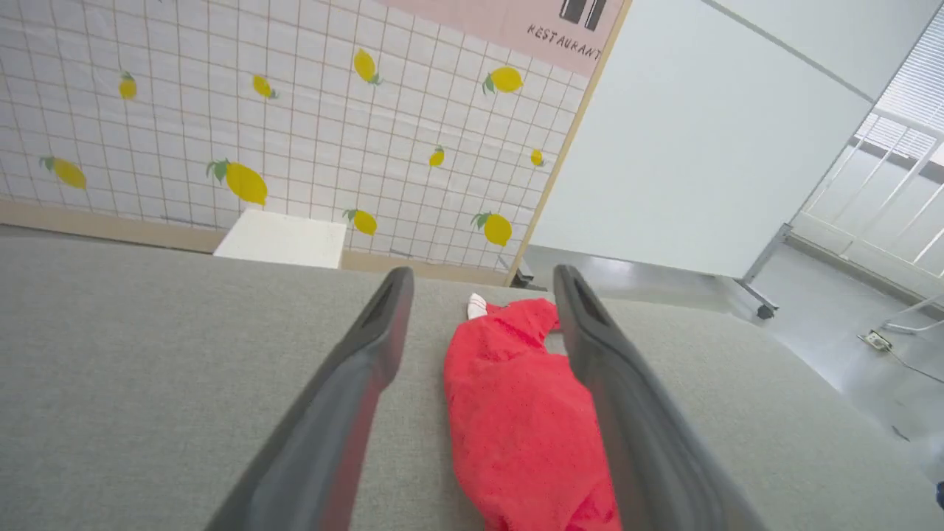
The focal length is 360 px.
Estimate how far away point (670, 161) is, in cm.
115.4
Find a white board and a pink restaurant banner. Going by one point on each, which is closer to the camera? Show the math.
White board: at (719, 124), depth ≈ 111.2 cm
Pink restaurant banner: at (555, 30), depth ≈ 72.8 cm
Depths: 72.8 < 111.2
Answer: pink restaurant banner
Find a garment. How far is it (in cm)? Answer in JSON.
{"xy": [529, 458], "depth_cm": 21.4}
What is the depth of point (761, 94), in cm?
108.1
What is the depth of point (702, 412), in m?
0.352
